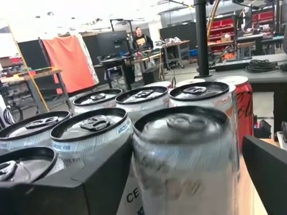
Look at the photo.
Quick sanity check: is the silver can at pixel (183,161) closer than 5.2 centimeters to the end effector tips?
yep
